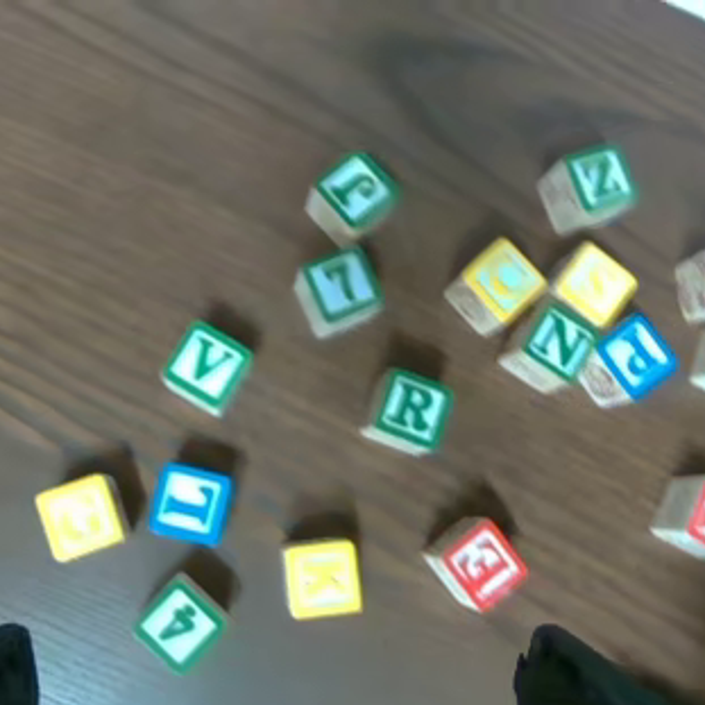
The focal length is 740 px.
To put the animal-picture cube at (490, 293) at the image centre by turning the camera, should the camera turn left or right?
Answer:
right
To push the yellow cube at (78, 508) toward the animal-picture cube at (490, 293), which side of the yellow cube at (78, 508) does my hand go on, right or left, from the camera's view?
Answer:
left
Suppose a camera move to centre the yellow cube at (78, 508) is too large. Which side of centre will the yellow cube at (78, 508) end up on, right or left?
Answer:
right
